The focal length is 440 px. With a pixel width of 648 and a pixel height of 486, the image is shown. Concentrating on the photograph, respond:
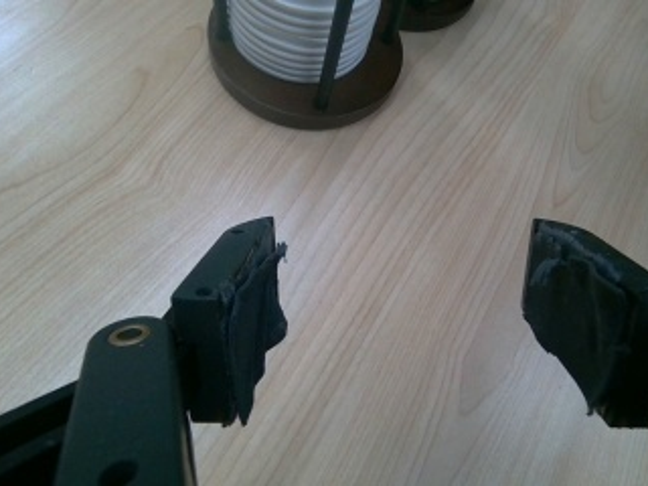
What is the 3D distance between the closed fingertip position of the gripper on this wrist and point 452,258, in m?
0.113

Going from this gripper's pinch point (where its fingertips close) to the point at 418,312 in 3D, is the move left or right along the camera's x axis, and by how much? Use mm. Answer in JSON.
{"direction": "right", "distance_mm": 25}

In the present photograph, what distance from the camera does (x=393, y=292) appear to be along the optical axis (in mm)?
204

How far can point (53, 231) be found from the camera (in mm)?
195

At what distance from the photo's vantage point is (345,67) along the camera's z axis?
22.6cm

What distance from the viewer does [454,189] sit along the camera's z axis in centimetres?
23.0

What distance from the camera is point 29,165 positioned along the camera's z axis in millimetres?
205

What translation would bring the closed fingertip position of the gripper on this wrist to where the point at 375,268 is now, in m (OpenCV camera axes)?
(0.006, 0.006, 0.095)

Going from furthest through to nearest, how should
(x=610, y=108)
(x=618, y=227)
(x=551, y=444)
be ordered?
1. (x=610, y=108)
2. (x=618, y=227)
3. (x=551, y=444)

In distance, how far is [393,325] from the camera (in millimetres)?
198

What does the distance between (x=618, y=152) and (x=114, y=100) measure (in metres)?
0.288

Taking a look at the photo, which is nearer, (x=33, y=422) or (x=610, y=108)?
(x=33, y=422)

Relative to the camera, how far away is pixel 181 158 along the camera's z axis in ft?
0.708

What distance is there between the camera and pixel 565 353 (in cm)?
8.7

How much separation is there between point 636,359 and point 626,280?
0.043 ft

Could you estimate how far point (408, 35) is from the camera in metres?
0.268

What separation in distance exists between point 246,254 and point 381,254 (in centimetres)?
13.0

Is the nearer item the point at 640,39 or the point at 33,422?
the point at 33,422

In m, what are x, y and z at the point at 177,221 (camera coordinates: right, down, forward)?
(-0.066, -0.010, 0.204)

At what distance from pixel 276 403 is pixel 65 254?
108 millimetres

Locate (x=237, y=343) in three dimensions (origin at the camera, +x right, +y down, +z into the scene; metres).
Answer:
(-0.015, 0.018, 0.079)

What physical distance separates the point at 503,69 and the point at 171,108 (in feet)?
0.655

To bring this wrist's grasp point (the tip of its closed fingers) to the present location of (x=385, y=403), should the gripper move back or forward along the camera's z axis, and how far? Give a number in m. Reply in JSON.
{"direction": "forward", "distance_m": 0.073}

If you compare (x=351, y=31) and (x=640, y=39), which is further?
(x=640, y=39)

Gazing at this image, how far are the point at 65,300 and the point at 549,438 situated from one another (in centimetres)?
21.4

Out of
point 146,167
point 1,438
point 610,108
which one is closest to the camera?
point 1,438

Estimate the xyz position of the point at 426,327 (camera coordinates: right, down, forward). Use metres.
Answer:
(0.047, 0.039, 0.199)
